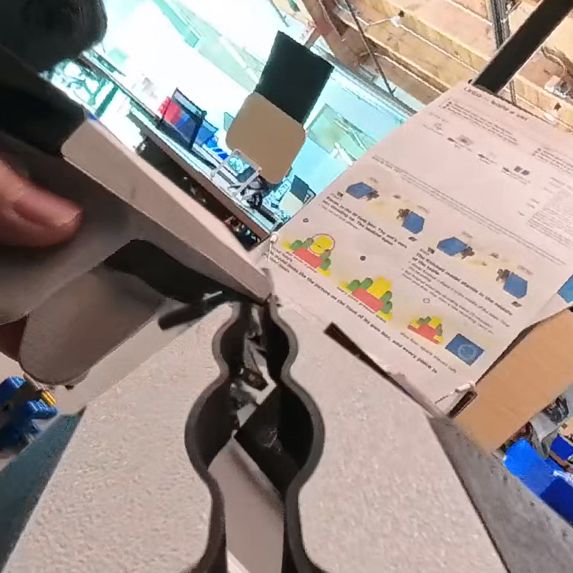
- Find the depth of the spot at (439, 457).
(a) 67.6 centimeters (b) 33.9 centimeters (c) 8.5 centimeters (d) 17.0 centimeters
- (c)
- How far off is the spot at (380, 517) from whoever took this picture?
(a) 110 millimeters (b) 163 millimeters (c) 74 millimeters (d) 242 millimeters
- (c)
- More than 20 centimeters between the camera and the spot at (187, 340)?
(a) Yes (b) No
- (b)
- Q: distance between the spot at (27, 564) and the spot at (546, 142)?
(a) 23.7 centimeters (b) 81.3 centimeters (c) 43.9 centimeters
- (b)
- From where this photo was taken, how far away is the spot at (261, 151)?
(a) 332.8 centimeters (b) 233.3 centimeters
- (b)
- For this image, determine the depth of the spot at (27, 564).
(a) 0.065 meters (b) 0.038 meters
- (a)
